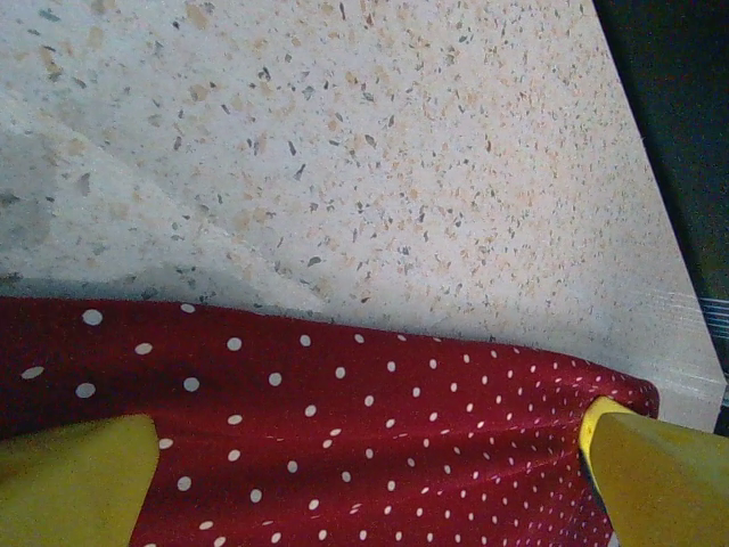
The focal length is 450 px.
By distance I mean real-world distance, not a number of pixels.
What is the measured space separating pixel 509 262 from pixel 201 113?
0.463 feet

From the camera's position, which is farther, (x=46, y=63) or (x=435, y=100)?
(x=435, y=100)

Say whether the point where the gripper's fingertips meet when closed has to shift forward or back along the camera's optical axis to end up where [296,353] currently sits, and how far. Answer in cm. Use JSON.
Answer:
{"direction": "forward", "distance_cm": 2.0}

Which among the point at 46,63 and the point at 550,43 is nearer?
the point at 46,63

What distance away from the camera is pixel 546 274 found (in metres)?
0.217

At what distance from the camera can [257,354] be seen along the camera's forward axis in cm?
10.6

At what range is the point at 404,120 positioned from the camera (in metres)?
0.141

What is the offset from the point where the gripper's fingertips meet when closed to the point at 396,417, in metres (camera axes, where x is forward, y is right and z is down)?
(0.045, 0.009, 0.011)

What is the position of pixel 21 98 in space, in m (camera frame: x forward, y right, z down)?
(0.079, -0.062, -0.031)

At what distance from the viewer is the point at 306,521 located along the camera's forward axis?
12.3cm

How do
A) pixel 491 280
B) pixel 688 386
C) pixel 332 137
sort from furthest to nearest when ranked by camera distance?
1. pixel 688 386
2. pixel 491 280
3. pixel 332 137

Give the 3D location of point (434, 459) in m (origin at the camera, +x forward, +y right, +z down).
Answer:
(0.160, 0.025, 0.068)

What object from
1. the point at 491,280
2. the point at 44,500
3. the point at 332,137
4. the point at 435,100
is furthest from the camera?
the point at 491,280

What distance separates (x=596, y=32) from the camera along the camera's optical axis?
8.53 inches

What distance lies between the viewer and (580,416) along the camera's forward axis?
0.811 feet

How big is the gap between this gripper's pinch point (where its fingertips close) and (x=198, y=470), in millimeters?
43

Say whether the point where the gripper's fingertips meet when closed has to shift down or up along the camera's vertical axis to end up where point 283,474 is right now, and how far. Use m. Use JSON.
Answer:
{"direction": "down", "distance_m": 0.019}

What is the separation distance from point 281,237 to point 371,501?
0.087 metres

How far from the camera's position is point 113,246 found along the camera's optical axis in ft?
0.301

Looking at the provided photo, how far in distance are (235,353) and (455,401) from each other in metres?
0.088

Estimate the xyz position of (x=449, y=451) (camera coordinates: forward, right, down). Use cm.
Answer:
(16.6, 3.2, 6.7)

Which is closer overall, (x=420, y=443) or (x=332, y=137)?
(x=332, y=137)

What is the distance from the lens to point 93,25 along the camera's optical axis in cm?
8.4

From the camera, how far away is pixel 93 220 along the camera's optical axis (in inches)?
3.49

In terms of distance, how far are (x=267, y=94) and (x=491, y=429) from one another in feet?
0.496

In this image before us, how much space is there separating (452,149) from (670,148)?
209 mm

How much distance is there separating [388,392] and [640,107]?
24.2 cm
